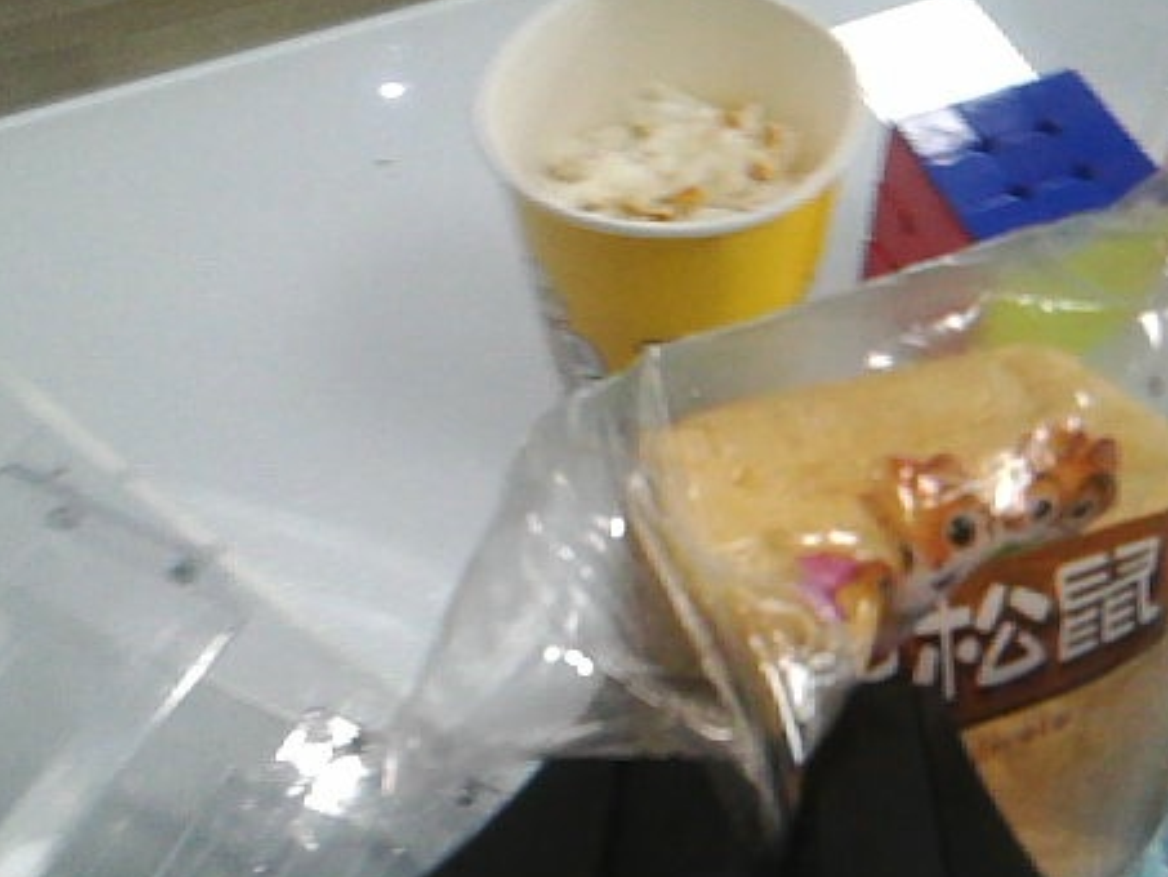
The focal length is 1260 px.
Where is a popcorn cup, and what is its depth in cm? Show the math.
Location: (627, 285)
Edges: (517, 207), (857, 92)
Apparent size = √((857 − 517)² + (207 − 92)²) = 359 px
Actual size ≈ 11.2 cm
Depth = focal length × actual size ÷ apparent size = 1260 × 11.2 ÷ 359 = 39.3 cm
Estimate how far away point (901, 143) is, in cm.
51.8
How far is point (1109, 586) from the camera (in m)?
0.128
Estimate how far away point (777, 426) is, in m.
0.123
